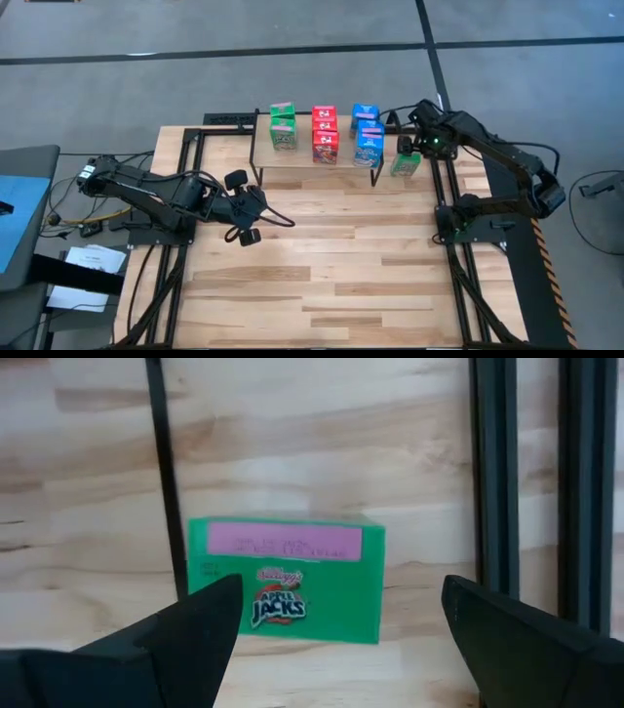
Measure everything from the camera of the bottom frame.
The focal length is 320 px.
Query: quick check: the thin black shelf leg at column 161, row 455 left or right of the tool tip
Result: left
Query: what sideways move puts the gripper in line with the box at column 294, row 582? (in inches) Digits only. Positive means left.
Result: 0.7
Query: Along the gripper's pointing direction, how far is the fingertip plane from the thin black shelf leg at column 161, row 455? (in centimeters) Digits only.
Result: 14.8
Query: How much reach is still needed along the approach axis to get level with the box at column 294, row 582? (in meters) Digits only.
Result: 0.006
